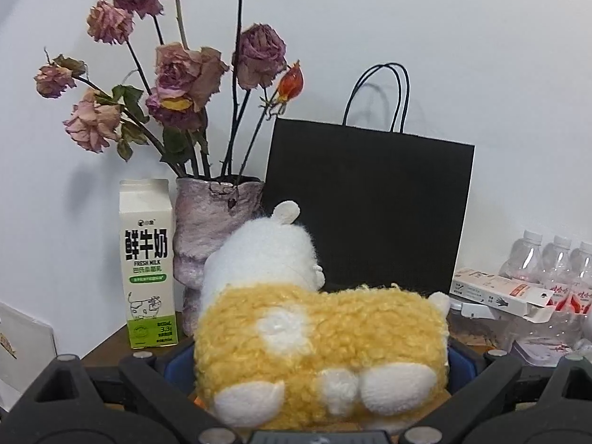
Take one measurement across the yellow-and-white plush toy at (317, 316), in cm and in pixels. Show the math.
True size: about 8.6 cm
Edge pixels: (200, 313), (445, 320)
Size in the image = sqrt((445 - 200)^2 + (320 - 313)^2) = 245 px
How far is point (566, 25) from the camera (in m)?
0.412
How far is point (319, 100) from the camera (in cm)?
50.1
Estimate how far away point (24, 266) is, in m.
0.639
